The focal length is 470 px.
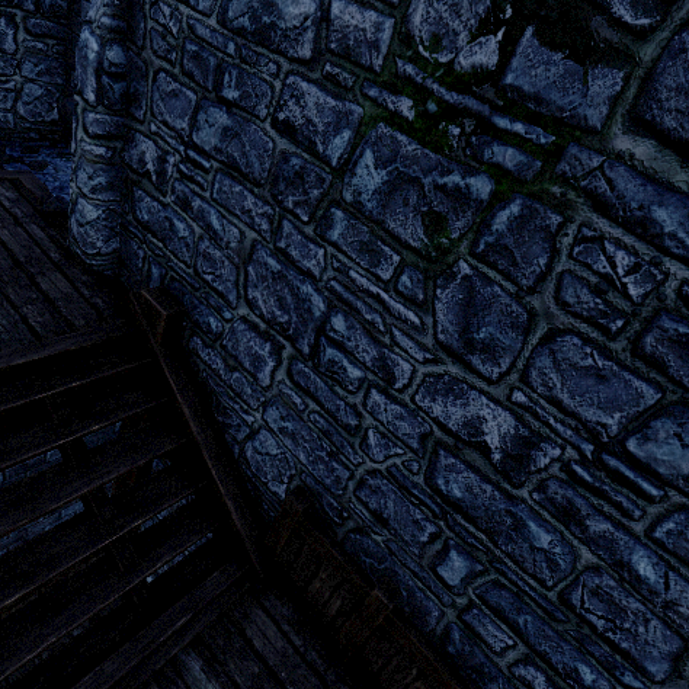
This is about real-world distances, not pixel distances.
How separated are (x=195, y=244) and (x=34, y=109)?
4.53 metres

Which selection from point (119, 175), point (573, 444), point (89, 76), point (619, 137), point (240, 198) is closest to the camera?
point (619, 137)

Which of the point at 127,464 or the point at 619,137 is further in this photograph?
the point at 127,464

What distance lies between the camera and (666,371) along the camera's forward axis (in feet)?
6.68

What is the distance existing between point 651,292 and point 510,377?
2.60 feet

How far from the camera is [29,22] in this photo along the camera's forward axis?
567 centimetres

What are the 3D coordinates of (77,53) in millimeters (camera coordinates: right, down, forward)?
(-2165, -2378, 3719)

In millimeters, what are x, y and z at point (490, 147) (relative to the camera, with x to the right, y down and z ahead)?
(721, -971, 2209)

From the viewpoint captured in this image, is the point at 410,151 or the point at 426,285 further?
the point at 426,285

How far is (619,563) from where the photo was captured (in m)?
2.43

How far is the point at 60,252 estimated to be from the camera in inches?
193

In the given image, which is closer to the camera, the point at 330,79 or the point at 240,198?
the point at 330,79

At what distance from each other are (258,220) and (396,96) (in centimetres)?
136

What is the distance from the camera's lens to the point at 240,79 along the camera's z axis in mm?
3068

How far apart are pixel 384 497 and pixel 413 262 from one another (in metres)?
1.72

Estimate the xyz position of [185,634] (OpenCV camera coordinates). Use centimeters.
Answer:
(-121, 220, 374)

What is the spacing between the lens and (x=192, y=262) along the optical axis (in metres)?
3.99

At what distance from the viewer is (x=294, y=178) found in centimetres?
303

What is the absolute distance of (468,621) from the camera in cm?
321

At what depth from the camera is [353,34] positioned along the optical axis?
2.47 meters

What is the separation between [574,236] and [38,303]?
439 cm

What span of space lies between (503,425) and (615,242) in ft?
3.72

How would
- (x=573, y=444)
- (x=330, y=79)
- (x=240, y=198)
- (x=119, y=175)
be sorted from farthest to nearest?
1. (x=119, y=175)
2. (x=240, y=198)
3. (x=330, y=79)
4. (x=573, y=444)
